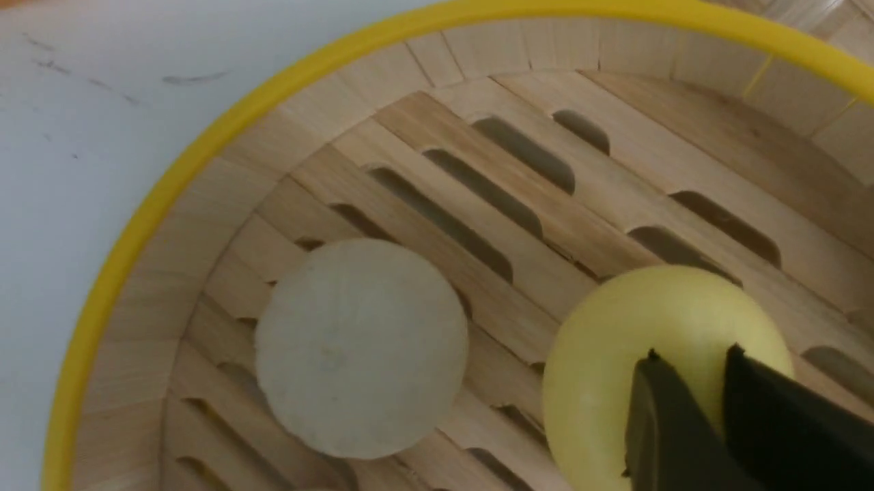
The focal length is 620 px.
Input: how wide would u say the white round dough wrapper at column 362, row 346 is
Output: Approx. 0.055 m
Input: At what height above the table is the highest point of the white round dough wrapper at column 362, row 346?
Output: Approx. 0.058 m
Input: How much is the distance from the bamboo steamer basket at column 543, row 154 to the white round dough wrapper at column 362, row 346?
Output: Approx. 0.072 m
